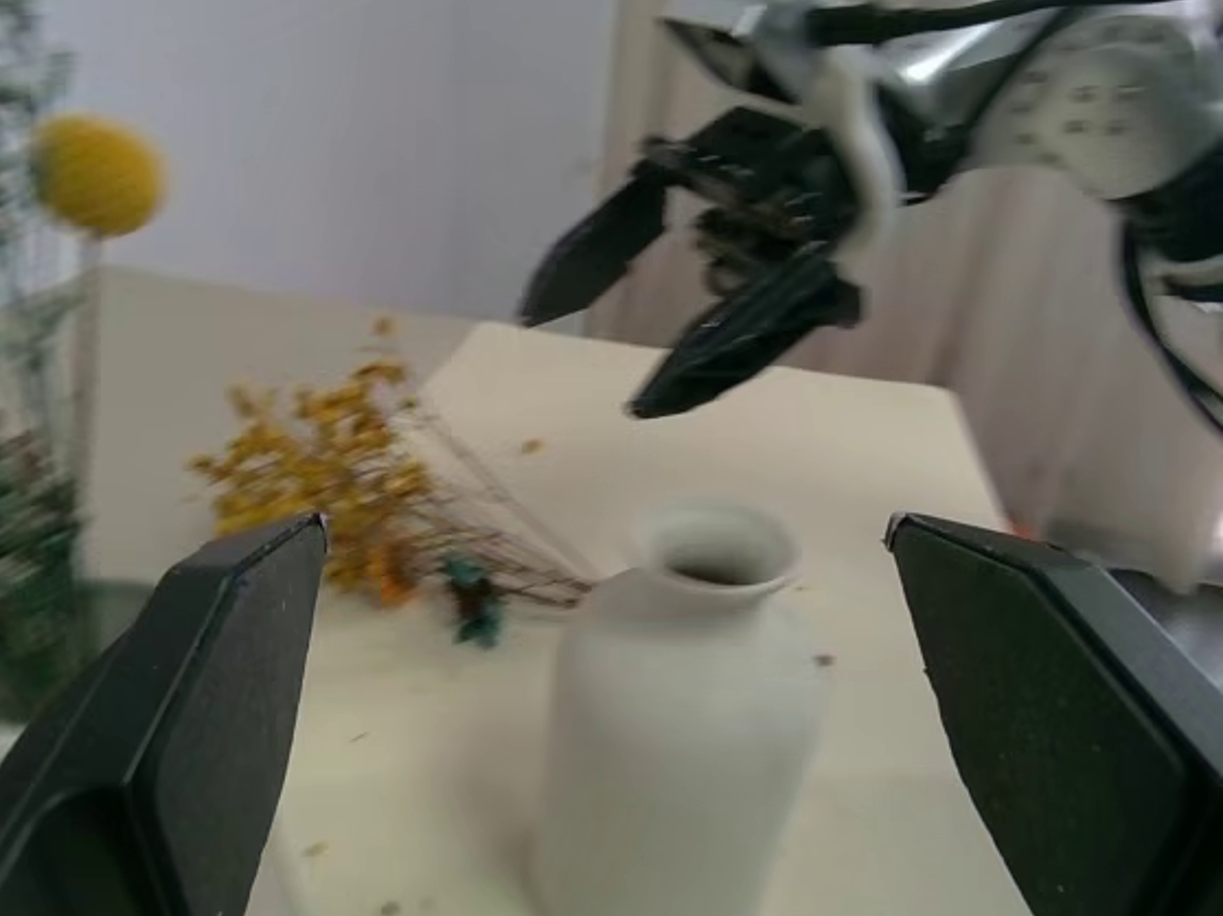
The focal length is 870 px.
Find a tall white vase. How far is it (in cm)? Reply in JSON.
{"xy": [689, 680], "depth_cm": 22.0}
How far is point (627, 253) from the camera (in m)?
0.297
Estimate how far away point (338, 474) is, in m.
0.399
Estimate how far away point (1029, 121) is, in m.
0.294
